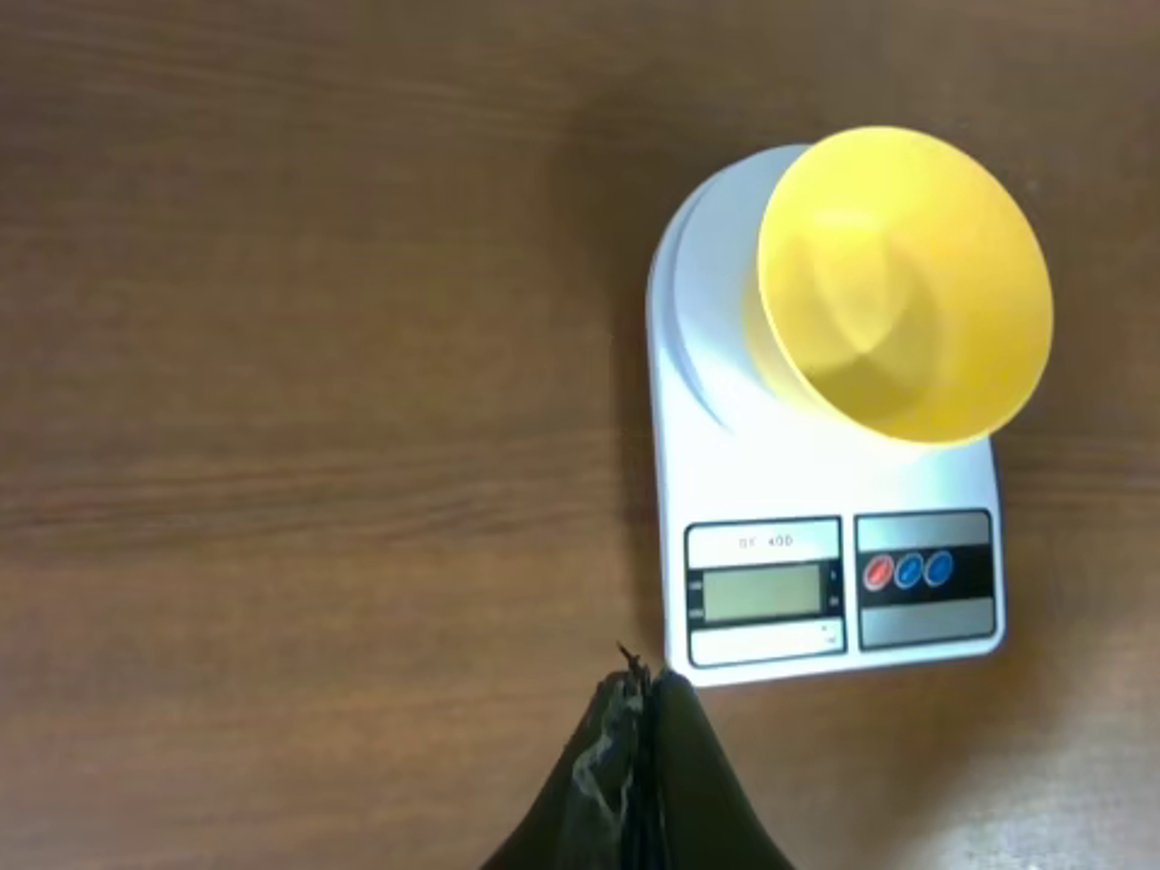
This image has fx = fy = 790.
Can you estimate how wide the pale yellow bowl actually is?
4.5 inches
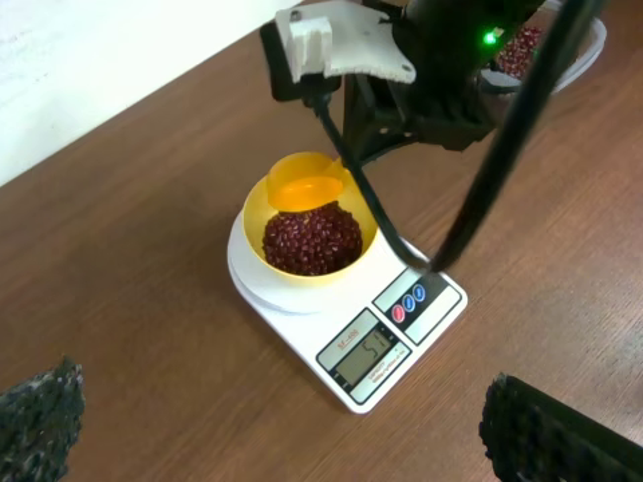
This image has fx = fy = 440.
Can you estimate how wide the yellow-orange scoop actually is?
2.5 inches
